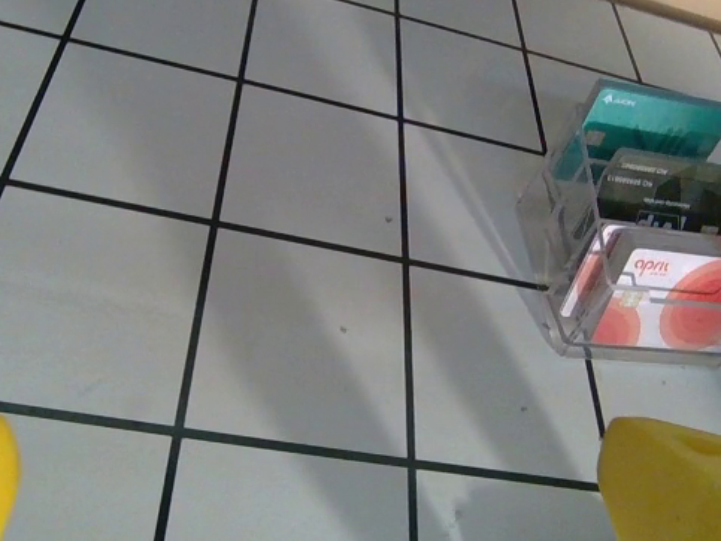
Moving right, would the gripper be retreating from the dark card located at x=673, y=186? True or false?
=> false
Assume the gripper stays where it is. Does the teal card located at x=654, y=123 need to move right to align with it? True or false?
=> false
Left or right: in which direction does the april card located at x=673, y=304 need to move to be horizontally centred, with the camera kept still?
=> left
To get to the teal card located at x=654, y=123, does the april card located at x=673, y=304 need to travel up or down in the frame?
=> up
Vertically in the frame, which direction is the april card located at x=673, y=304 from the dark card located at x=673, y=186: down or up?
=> down
